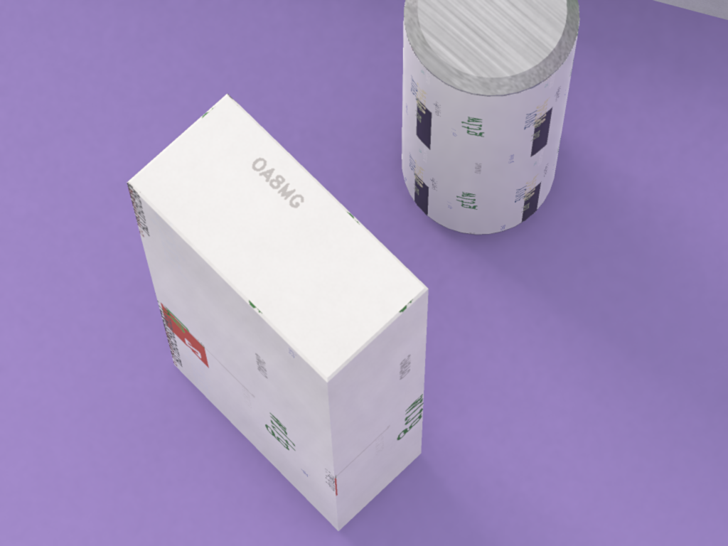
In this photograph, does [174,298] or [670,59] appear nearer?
[174,298]

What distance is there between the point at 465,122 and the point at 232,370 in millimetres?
105

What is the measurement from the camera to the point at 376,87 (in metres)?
0.955

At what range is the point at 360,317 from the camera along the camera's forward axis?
2.432ft

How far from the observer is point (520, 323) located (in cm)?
92.7

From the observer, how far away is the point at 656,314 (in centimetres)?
92.8

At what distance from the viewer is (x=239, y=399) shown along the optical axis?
869 millimetres

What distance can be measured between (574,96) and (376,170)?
0.075m

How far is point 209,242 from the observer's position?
74.9 cm

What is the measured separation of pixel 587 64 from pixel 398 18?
0.069 meters

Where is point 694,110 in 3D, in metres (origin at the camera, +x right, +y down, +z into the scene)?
(0.116, -0.057, 0.951)

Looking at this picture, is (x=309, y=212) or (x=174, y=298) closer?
(x=309, y=212)

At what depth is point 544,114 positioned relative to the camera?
2.774 feet

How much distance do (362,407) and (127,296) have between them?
16.4 centimetres

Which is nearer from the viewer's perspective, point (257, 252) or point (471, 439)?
point (257, 252)

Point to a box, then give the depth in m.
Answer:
[285,310], 0.742 m

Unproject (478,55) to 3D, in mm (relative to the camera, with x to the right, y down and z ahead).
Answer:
(34, -65, 813)

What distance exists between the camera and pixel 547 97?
832 mm
